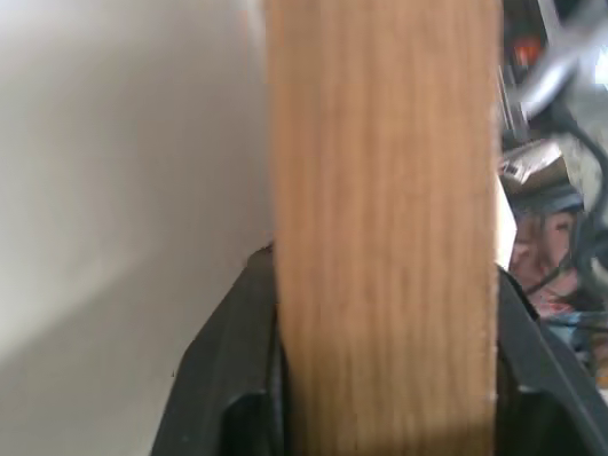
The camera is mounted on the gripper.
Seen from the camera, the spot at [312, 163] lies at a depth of 2.2 in.
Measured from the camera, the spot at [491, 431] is 2.3 in away.
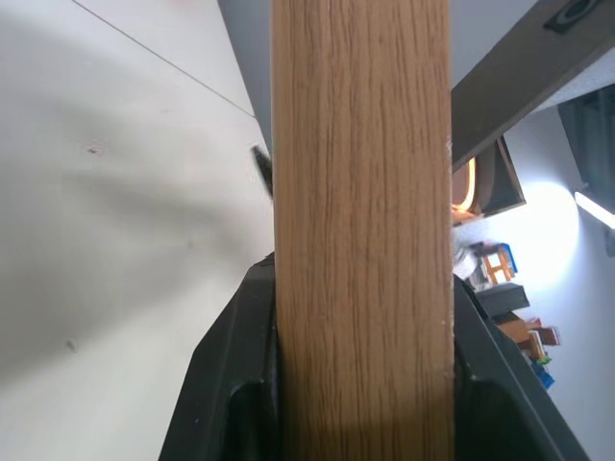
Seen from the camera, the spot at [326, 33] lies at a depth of 2.4 in.
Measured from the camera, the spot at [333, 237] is 2.4 in away.
